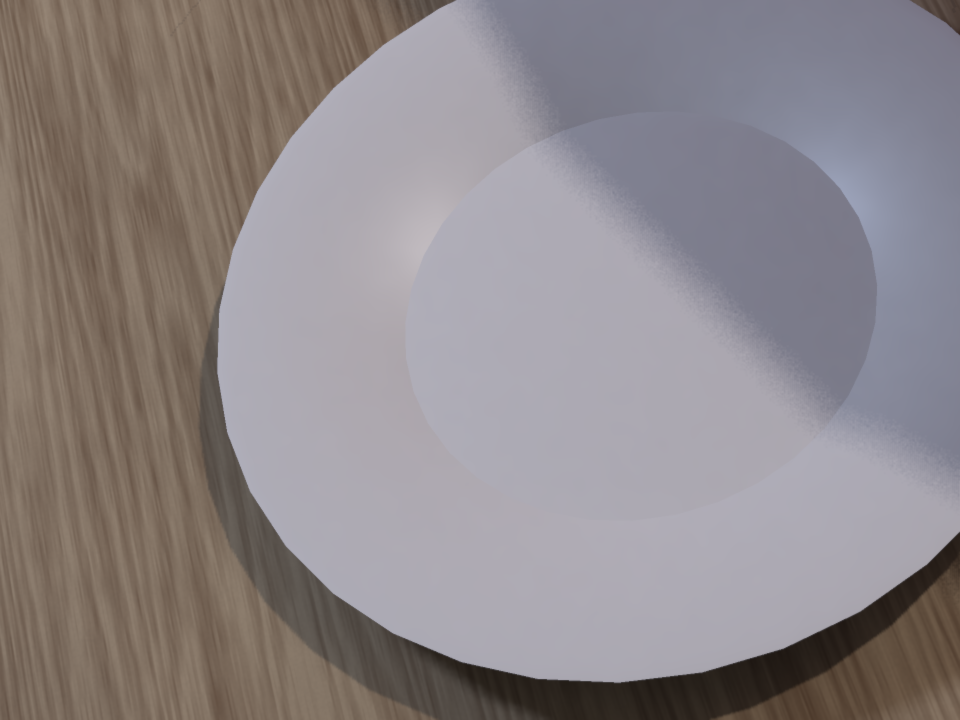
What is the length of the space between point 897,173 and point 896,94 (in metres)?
0.019

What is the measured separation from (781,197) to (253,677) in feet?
0.494

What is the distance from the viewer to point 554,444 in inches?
16.85

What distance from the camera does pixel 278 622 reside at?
16.81 inches

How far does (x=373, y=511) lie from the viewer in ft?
1.381

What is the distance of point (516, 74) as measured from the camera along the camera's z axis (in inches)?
18.53

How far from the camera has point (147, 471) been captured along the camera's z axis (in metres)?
0.453

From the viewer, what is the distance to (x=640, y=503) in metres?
0.417

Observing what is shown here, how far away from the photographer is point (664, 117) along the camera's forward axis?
1.520 feet

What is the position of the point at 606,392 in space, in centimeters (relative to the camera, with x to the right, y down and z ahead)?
(2.6, 0.7, 43.1)

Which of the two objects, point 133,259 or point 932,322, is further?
point 133,259

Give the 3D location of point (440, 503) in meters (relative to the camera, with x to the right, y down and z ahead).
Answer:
(-0.008, 0.029, 0.422)

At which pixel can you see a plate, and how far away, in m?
(611, 328), 0.439 m

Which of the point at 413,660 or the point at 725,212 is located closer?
the point at 413,660

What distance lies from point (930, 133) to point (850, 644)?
4.39 inches

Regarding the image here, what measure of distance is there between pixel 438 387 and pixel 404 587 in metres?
0.051

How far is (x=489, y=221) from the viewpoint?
1.509ft
